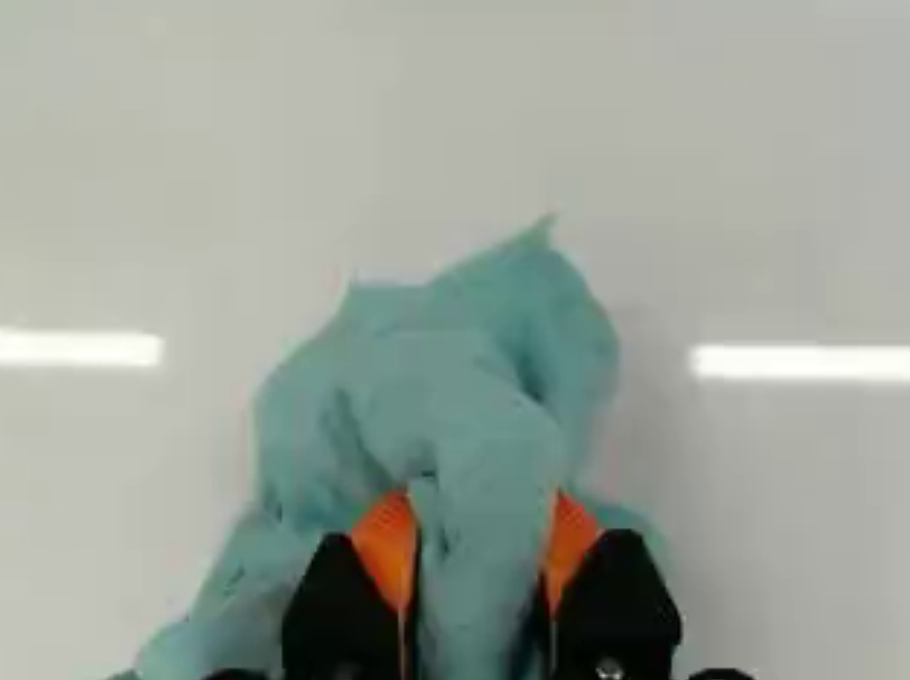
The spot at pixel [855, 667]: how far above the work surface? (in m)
around 0.000 m
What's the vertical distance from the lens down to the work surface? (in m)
around 0.246 m
